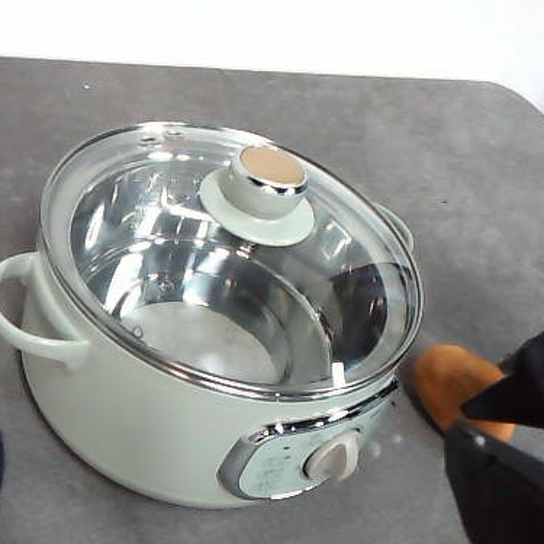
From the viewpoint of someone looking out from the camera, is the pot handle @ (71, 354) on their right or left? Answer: Left
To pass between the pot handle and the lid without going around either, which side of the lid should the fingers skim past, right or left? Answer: Left
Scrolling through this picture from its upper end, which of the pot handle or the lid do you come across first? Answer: The lid
